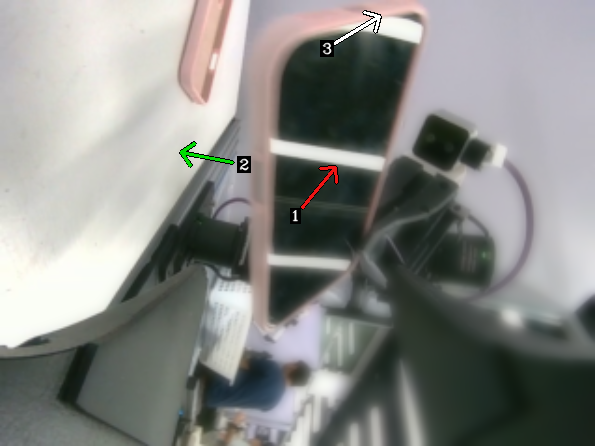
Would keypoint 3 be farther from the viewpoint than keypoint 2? No.
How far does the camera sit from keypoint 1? The depth is 15.3 centimeters.
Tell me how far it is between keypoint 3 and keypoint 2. Approximately 31.3 centimeters.
